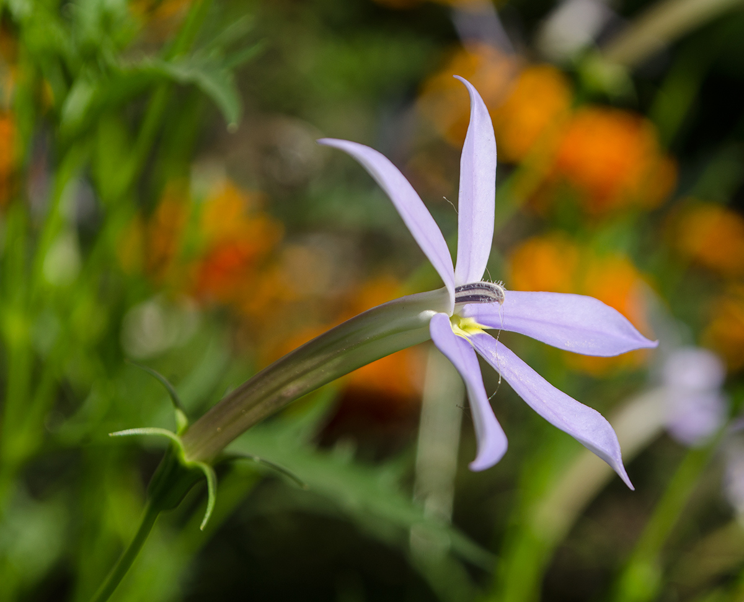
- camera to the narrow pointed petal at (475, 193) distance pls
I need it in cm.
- Estimated at 8.1 cm.
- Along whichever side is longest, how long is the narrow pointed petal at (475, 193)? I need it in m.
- I'd say 0.016 m.
